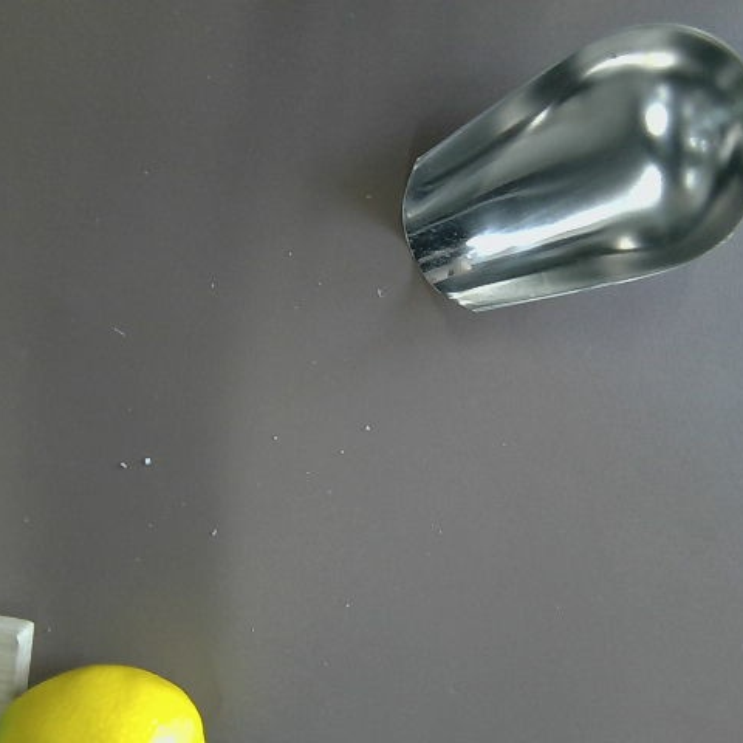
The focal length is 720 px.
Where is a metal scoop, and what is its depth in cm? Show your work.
Position in the image: (585, 164)
Endpoints: (591, 46), (689, 260)
Apparent span = √((689 − 591)² + (260 − 46)²) = 235 px
Actual span ≈ 10.0 cm
Depth = focal length × actual span / apparent span = 720 × 10.0 / 235 = 30.6 cm
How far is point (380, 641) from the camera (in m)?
0.352
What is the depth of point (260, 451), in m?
0.336
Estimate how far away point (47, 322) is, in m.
0.324
